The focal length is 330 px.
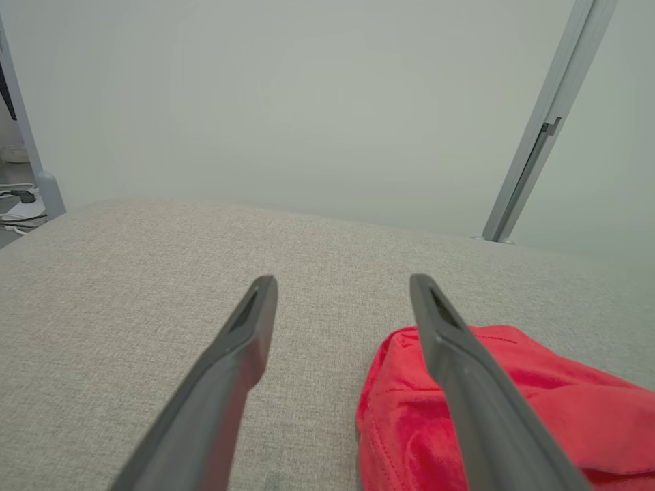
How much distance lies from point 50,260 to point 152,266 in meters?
0.09

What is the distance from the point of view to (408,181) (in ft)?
2.25

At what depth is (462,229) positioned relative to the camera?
723 mm

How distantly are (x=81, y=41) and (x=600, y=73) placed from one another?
0.92 m

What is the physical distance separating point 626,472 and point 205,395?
0.661 ft

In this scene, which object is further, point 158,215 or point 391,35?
point 391,35

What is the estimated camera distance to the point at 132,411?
18.4 centimetres

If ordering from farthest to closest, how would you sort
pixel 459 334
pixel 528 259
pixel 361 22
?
pixel 361 22 → pixel 528 259 → pixel 459 334

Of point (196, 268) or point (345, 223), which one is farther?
point (345, 223)

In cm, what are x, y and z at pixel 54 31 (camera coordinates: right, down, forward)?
(-48.6, -38.2, 61.8)

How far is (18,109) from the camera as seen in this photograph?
0.69 m

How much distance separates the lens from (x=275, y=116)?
65.3 cm

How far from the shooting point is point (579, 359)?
23.9 centimetres

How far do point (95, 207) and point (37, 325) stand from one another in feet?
0.74

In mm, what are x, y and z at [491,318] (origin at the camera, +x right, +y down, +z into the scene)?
(140, 63, 273)

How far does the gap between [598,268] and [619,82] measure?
15.78 inches

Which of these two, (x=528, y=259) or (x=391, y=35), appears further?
(x=391, y=35)

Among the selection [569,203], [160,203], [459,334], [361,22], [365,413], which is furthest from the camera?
[569,203]

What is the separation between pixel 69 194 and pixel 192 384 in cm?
92.7

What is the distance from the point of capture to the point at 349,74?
60.1 cm

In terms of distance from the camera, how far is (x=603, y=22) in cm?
51.5

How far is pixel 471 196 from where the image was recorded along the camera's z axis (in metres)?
0.69

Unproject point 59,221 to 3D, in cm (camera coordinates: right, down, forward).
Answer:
(-29.1, -2.6, 37.7)
